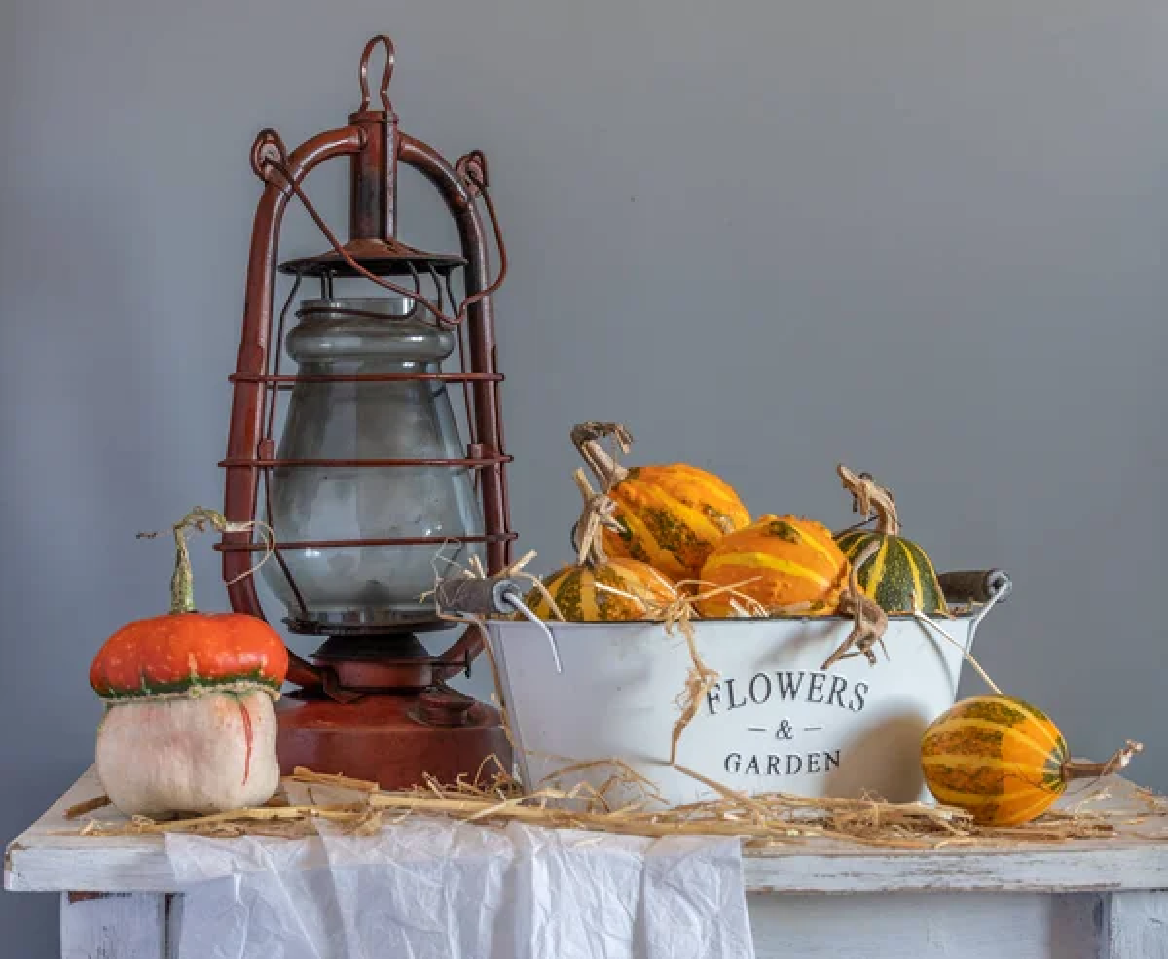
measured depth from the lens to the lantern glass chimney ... 119.3 centimeters
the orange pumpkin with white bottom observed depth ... 104.3 centimeters
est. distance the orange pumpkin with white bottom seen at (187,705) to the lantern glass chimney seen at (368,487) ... 19.0 centimeters
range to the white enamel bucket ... 103.7 centimeters
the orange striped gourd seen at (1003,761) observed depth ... 103.0 centimeters
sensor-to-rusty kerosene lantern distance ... 119.7 centimeters
